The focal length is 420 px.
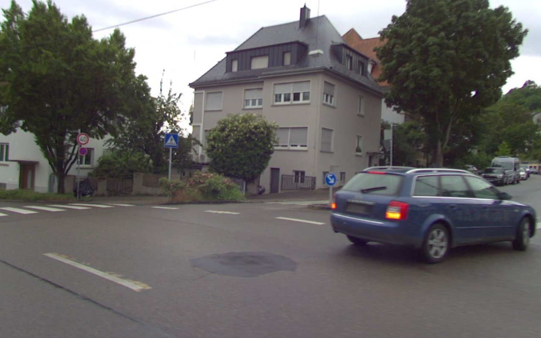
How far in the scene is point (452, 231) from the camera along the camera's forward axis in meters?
6.90

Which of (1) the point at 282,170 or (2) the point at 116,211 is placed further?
(1) the point at 282,170

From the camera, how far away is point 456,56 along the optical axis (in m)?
27.7

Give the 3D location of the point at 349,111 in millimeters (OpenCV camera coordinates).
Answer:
(5733, -4105, 31290)

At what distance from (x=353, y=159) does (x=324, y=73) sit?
292 inches

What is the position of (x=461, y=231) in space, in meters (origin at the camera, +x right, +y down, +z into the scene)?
(3.02, 0.96, 7.03)

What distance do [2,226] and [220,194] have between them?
9.37 m

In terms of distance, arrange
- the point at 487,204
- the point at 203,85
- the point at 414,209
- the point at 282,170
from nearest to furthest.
the point at 414,209 < the point at 487,204 < the point at 282,170 < the point at 203,85

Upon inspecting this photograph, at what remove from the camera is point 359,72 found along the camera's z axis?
3396 centimetres

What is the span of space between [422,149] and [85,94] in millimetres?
29954

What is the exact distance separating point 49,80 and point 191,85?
1604cm

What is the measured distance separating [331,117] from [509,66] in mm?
12372

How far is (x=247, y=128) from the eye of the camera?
79.4 feet

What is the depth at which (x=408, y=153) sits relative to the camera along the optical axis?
36.2 metres

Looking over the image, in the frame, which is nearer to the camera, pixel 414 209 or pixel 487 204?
pixel 414 209

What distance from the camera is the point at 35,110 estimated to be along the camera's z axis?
20.4 meters

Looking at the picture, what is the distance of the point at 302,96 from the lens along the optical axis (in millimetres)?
33819

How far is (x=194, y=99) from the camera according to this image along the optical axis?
35237 millimetres

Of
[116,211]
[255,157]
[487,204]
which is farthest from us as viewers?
[255,157]

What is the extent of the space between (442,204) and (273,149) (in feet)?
61.4

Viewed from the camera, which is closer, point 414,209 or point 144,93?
point 414,209

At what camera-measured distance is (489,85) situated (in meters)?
28.8

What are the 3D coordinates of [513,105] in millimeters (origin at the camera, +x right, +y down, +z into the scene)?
(42213, -10864, 77354)
